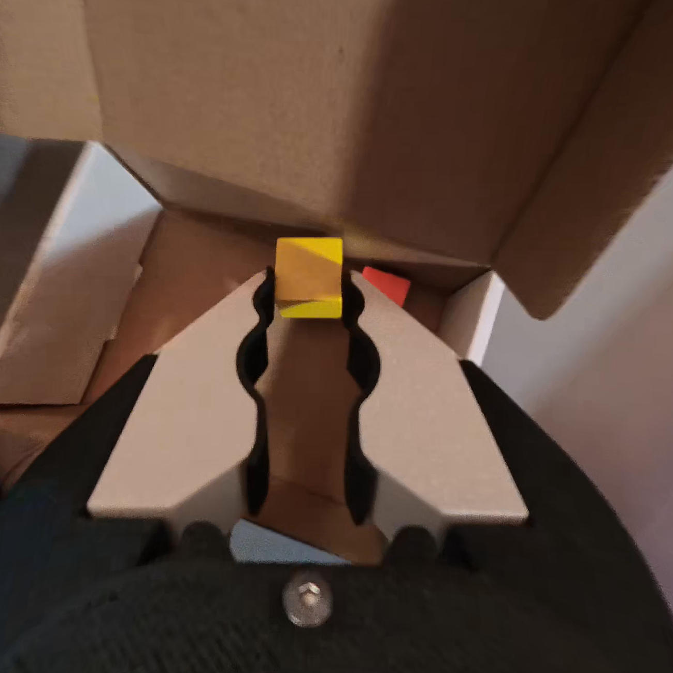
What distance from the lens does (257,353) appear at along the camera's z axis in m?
0.104

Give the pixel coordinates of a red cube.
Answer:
[386, 285]

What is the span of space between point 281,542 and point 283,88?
17.4cm

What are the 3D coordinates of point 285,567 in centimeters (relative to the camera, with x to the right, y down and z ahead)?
(-0.7, 2.9, 5.5)

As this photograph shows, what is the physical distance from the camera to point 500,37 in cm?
9.9

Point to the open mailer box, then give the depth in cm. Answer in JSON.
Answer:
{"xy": [189, 276], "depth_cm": 19.4}

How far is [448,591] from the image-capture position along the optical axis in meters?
0.054

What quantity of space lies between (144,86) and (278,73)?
0.150ft

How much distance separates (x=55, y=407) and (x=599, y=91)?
0.215 metres

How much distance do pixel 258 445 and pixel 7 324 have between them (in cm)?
12.0

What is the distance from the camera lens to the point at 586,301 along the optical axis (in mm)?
198

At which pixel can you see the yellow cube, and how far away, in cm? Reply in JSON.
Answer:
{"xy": [308, 276], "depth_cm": 15.0}

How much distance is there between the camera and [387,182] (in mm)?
129

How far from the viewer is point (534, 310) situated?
0.105 m

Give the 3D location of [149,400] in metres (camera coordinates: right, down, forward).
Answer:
(-0.037, 0.013, 0.081)

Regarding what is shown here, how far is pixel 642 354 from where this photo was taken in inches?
7.72

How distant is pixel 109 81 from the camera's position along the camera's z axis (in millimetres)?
125
